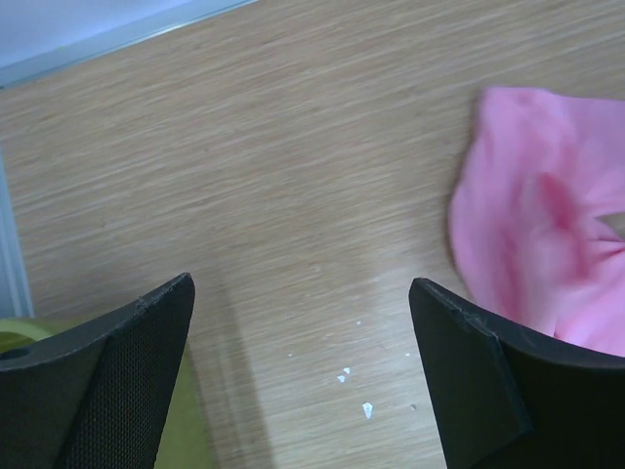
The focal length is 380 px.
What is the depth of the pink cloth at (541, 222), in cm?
37.3
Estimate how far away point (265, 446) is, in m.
0.41
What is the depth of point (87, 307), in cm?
43.8
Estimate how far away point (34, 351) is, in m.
0.08
